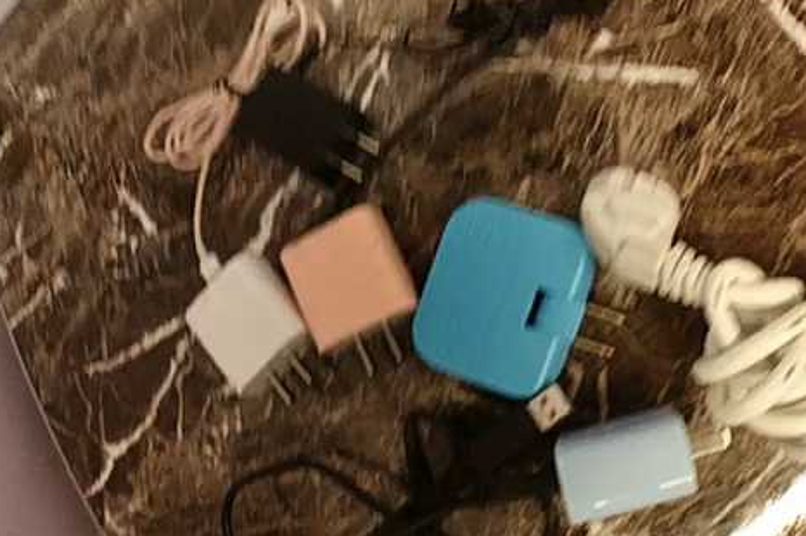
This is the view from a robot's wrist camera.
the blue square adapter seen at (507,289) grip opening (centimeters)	5.7
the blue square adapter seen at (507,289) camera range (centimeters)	20.9
